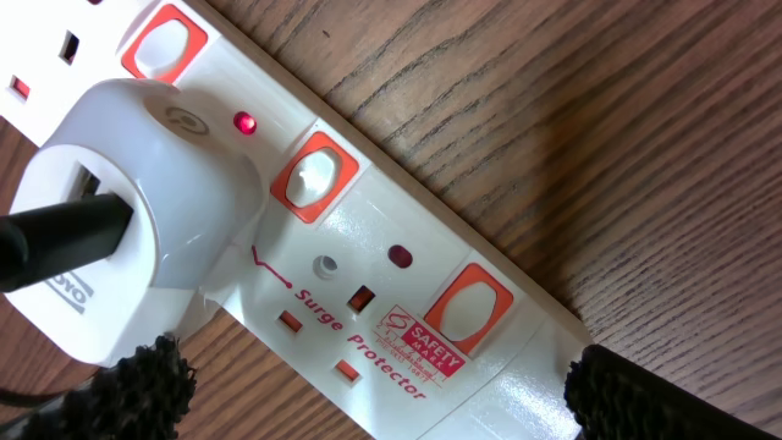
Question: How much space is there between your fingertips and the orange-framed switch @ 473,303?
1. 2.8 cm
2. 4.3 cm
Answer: 1

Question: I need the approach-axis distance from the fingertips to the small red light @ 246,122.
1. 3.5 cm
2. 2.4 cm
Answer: 1

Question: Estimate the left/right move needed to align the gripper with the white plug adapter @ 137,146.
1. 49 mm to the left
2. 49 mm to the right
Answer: 1

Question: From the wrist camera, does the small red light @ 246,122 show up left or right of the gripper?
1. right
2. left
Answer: 2

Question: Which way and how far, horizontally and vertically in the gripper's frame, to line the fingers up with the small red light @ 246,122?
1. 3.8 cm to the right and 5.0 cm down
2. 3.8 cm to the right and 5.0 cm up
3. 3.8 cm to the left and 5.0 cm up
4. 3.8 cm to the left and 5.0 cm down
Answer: 3

